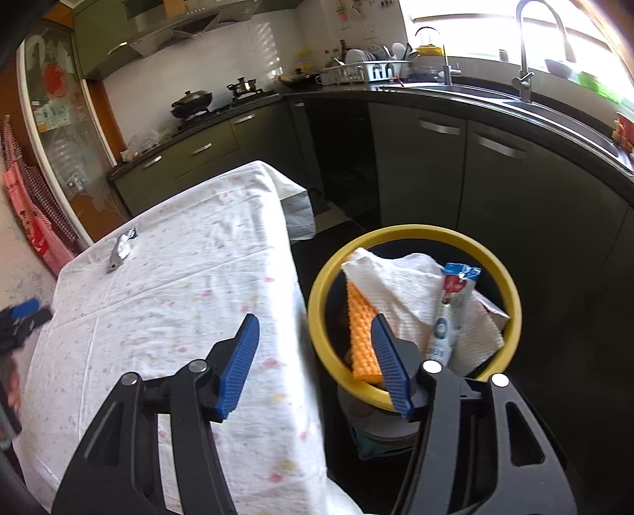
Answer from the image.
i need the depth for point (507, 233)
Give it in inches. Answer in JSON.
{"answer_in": 17.1}
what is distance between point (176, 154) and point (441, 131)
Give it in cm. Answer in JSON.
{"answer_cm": 144.8}
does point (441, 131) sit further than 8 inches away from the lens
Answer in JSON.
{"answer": true}
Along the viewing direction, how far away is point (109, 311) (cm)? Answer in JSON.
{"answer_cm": 24.8}
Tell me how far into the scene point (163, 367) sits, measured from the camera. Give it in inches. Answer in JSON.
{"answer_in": 6.9}
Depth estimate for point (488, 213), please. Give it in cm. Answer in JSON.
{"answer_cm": 46.9}
